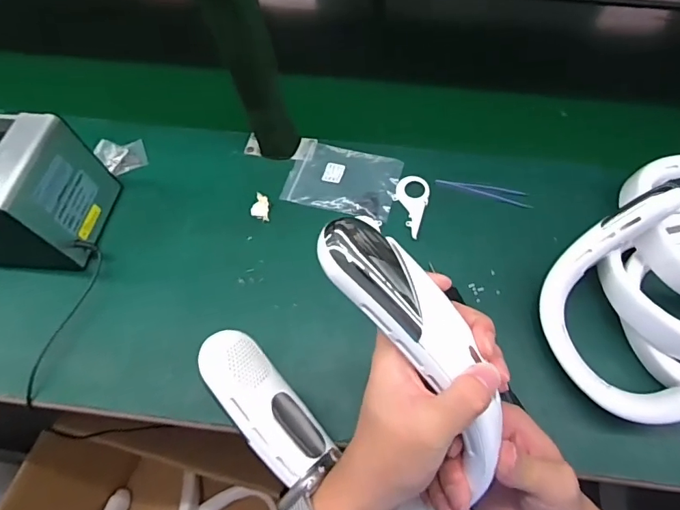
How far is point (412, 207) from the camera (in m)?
0.617
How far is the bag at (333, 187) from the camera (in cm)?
64.3
